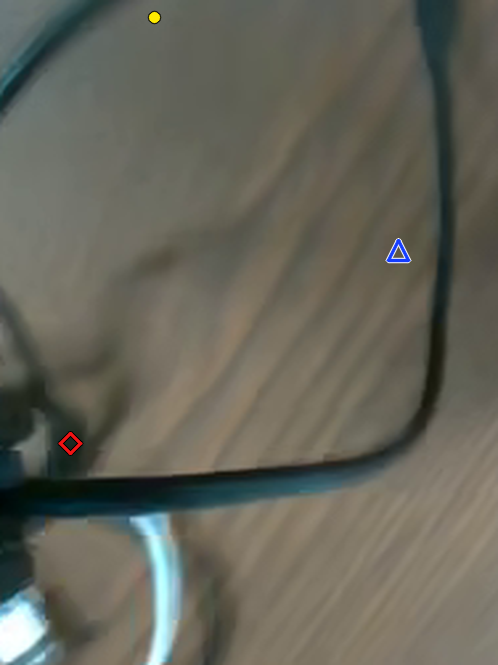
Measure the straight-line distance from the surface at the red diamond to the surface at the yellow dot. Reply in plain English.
They're about 135 mm apart.
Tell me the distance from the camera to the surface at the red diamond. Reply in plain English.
The depth is 298 mm.
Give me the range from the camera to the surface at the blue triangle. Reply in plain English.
It's about 279 mm away.
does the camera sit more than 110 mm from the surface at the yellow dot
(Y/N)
Y
